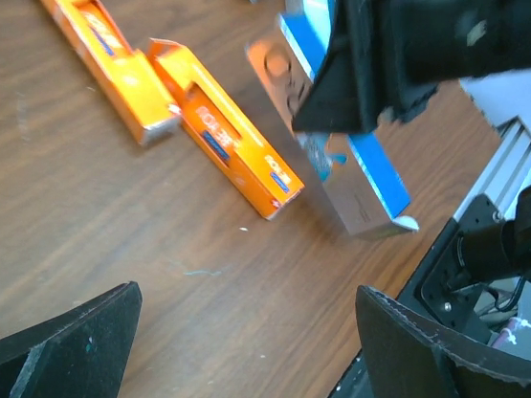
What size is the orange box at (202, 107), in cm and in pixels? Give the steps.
Actual size ≈ 17.4 cm
Edge pixels: (150, 45), (284, 204)
Size in the image = √((284 - 150)² + (204 - 45)²) = 208 px
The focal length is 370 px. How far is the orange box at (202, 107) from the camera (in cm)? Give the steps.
Depth = focal length × actual size / size in the image = 370 × 17.4 / 208 = 31.0 cm
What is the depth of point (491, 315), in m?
0.440
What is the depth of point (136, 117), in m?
0.288
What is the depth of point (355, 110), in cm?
26.8
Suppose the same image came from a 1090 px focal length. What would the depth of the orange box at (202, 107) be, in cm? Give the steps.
Depth = focal length × actual size / size in the image = 1090 × 17.4 / 208 = 91.2 cm
